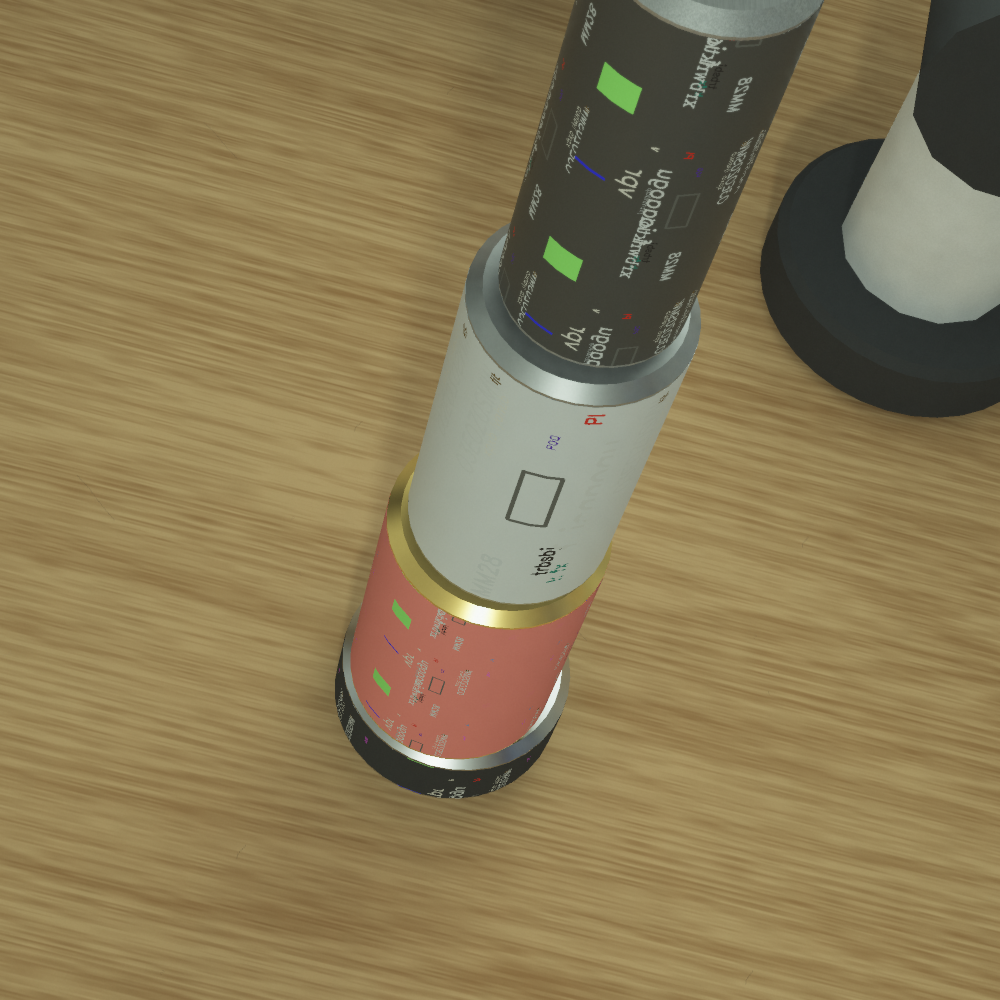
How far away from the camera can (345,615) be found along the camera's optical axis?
0.811 metres

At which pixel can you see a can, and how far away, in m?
[531, 450], 0.581 m

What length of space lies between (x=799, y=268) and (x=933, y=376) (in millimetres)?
73

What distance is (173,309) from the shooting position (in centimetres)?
87.0

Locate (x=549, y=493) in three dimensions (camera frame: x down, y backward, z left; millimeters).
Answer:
(-2, -598, -14)

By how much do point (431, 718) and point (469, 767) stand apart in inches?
1.61

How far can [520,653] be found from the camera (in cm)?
67.7

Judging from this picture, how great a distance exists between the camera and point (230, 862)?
0.752m

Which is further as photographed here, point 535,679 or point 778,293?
point 778,293

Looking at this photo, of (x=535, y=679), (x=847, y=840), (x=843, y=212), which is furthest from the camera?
(x=843, y=212)

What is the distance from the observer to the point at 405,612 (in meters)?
0.677

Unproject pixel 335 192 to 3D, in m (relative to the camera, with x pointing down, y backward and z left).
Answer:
(-0.134, -0.917, 0.072)

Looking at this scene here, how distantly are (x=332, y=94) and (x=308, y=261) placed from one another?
95 millimetres

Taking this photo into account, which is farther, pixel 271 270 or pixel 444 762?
pixel 271 270

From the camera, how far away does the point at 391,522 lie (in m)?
0.670

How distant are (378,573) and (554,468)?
0.402ft

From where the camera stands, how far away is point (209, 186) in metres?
0.906

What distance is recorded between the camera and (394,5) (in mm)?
979
